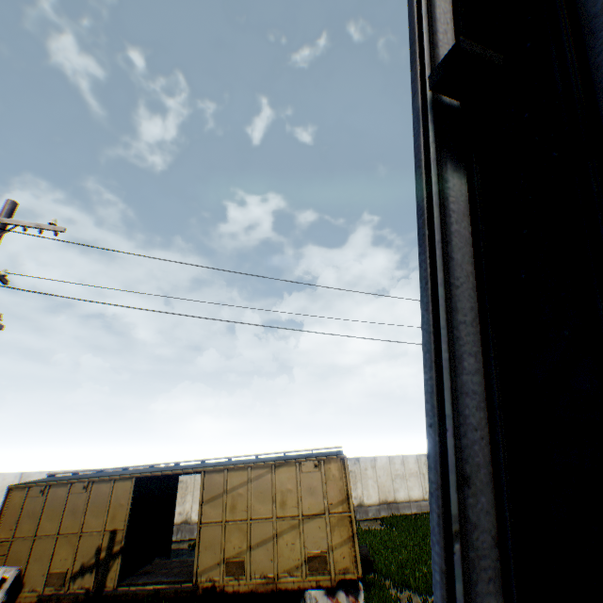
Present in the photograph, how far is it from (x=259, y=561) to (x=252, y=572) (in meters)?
0.35

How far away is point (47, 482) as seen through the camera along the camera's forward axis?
447 inches

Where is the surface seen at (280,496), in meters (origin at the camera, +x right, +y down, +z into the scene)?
(-0.71, 6.54, 10.14)

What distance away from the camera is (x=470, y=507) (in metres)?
1.41

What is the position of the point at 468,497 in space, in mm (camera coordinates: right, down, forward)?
(784, 921, 1414)

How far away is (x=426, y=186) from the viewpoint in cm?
180

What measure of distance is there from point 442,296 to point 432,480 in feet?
3.05

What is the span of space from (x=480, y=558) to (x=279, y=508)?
1042 centimetres

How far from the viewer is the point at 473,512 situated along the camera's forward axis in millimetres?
1407

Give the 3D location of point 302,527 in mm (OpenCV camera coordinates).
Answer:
(45, 7215, 9641)

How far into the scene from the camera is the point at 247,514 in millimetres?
10016

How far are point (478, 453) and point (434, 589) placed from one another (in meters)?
0.66

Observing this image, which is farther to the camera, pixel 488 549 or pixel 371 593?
pixel 371 593

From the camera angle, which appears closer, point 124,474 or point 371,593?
point 371,593

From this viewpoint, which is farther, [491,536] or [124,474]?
[124,474]

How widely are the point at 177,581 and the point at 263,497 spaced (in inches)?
136

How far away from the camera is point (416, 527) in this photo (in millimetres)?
17156

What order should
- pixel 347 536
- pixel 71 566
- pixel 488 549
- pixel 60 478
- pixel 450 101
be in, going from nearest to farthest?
pixel 488 549 < pixel 450 101 < pixel 347 536 < pixel 71 566 < pixel 60 478

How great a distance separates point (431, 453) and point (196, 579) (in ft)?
38.7

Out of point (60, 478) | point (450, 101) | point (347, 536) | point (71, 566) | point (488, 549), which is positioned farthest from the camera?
point (60, 478)

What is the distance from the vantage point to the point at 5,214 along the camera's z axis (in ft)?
21.2

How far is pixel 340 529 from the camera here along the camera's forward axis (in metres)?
9.48

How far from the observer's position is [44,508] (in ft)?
36.1
